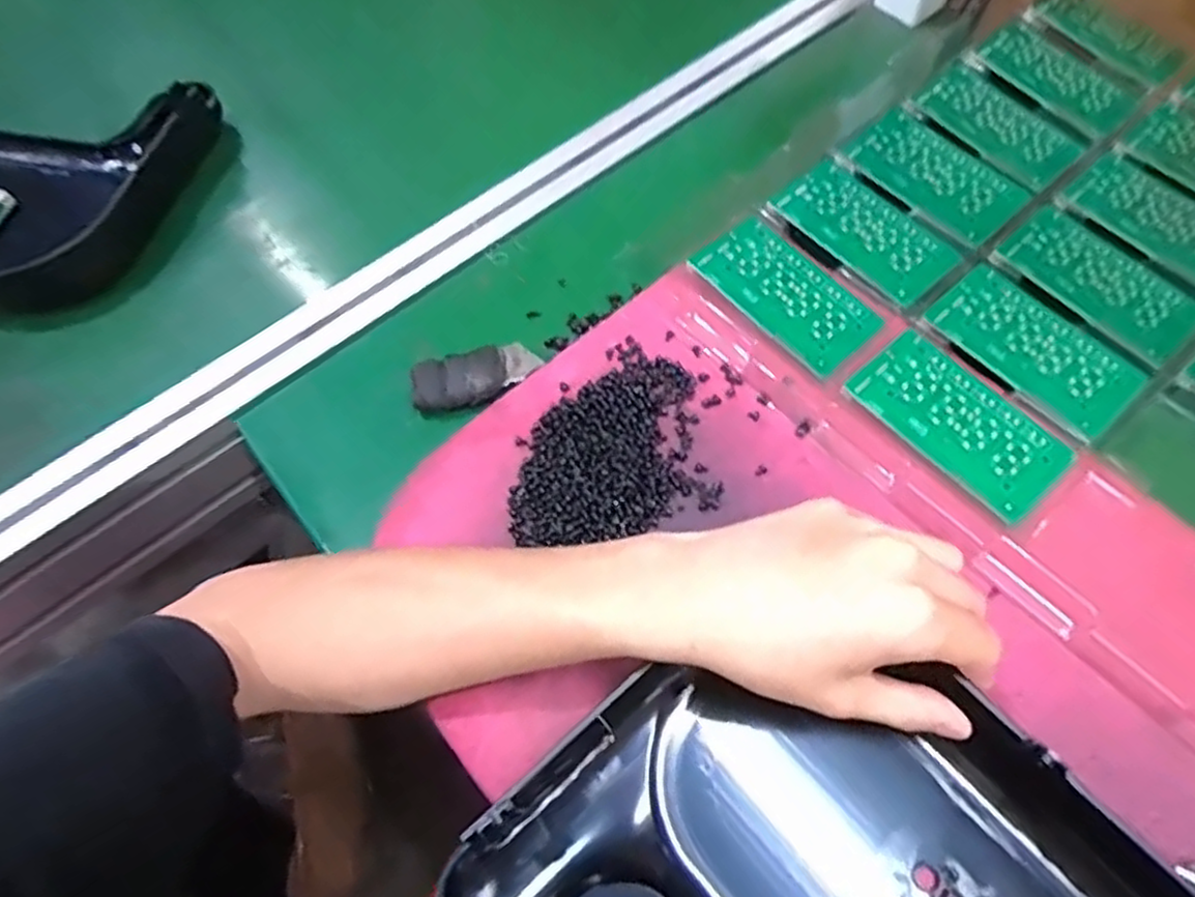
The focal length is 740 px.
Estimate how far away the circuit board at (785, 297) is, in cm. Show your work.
Edge pixels: (720, 236), (857, 351)
Actual size: about 10.4 cm
Size in pixels = sqrt((857 - 720)^2 + (351 - 236)^2) = 179 px
Distance from the camera = focal length * actual size / size in pixels = 740 * 10.4 / 179 = 43.0 cm
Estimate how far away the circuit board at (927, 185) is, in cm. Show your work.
Edge pixels: (866, 129), (1005, 223)
Actual size: about 10.7 cm
Size in pixels = sqrt((1005 - 866)^2 + (223 - 129)^2) = 168 px
Distance from the camera = focal length * actual size / size in pixels = 740 * 10.7 / 168 = 47.1 cm
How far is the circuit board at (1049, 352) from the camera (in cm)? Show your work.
Edge pixels: (952, 288), (1120, 415)
Actual size: about 11.6 cm
Size in pixels = sqrt((1120 - 952)^2 + (415 - 288)^2) = 211 px
Distance from the camera = focal length * actual size / size in pixels = 740 * 11.6 / 211 = 40.7 cm
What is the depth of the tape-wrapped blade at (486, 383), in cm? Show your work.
Edge pixels: (411, 391), (544, 362)
Actual size: about 7.9 cm
Size in pixels = sqrt((544 - 411)^2 + (391 - 362)^2) = 136 px
Distance from the camera = focal length * actual size / size in pixels = 740 * 7.9 / 136 = 43.0 cm
